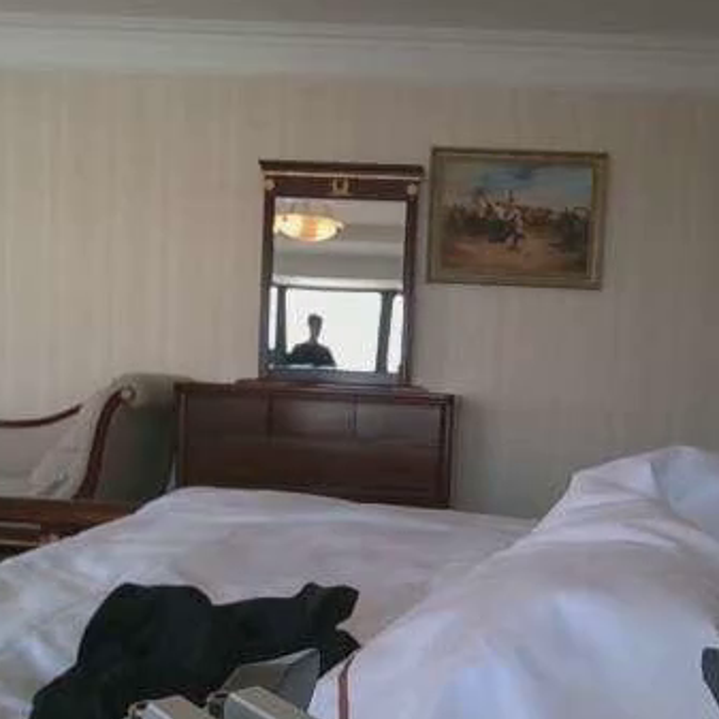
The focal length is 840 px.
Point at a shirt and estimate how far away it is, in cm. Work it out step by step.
Location: (176, 651)
Endpoints: (38, 691), (354, 587)
Apparent span = √((354 − 38)² + (691 − 587)²) = 333 px
Physical span ≈ 28.0 cm
Depth = focal length × physical span / apparent span = 840 × 28.0 / 333 = 70.6 cm
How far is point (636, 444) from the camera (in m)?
3.826
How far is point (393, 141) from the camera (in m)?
3.743
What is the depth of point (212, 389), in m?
3.400
